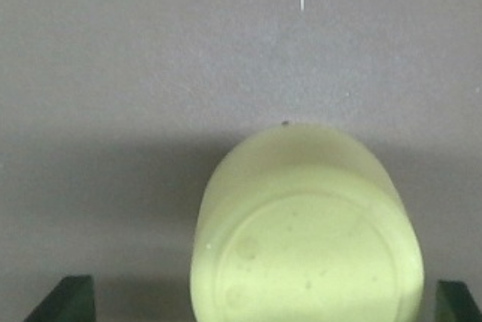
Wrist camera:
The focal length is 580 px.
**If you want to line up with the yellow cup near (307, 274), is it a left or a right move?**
Right

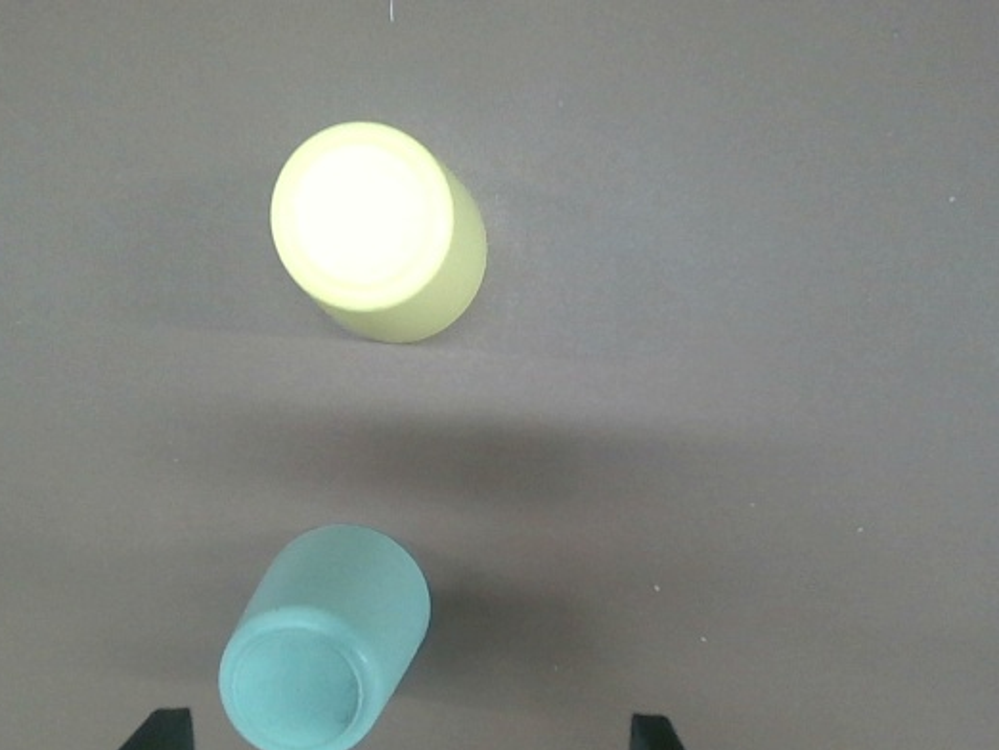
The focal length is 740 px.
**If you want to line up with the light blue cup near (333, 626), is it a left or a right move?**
Left

